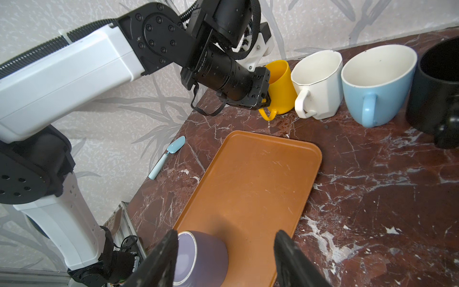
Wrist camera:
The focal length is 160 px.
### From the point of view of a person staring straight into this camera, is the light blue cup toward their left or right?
left

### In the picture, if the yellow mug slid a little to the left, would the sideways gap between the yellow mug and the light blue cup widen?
yes

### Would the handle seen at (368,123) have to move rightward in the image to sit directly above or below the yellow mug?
no

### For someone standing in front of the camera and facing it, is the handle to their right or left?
left

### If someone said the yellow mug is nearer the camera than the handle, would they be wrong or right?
wrong

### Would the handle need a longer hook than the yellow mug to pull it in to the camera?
no

